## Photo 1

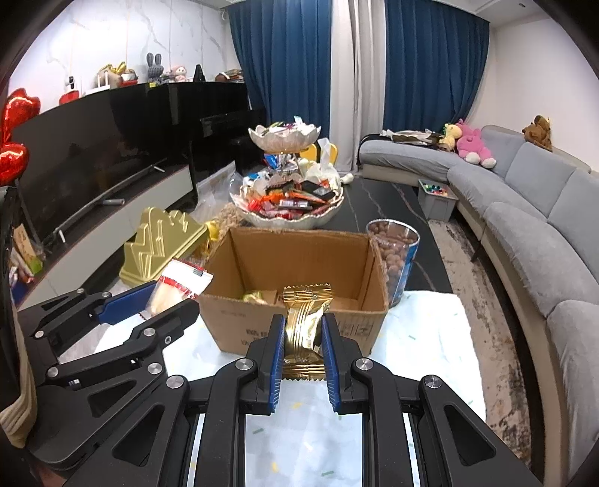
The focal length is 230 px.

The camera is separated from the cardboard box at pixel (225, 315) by twenty-six centimetres.
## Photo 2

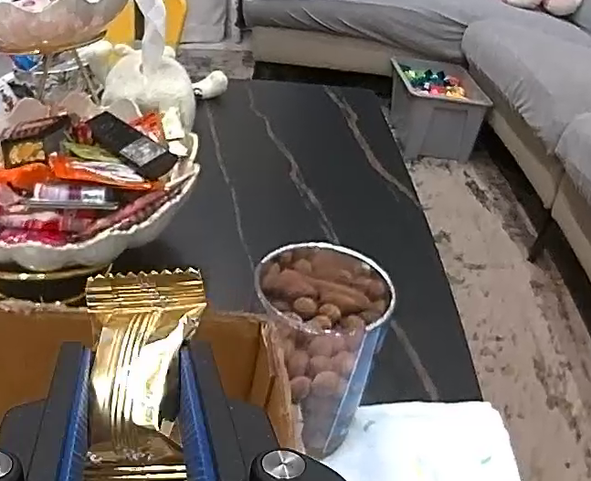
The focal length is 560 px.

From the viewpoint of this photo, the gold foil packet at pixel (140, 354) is eleven centimetres away.
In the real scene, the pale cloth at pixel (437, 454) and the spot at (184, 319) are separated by thirty-eight centimetres, point to point.
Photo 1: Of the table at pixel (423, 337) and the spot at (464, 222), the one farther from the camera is the spot at (464, 222).
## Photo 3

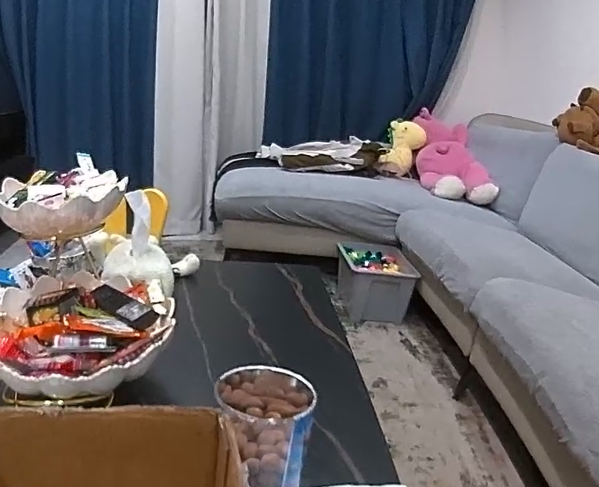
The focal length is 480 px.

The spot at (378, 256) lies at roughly one hundred ninety-three centimetres from the camera.
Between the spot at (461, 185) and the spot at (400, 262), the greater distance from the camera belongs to the spot at (461, 185).
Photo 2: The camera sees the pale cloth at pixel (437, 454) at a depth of forty-three centimetres.
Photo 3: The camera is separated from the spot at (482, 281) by one hundred thirty centimetres.
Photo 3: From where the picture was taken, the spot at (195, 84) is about two hundred forty-three centimetres away.
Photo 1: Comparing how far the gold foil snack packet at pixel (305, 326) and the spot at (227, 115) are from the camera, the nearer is the gold foil snack packet at pixel (305, 326).
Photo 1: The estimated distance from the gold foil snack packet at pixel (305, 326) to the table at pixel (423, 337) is thirty-four centimetres.
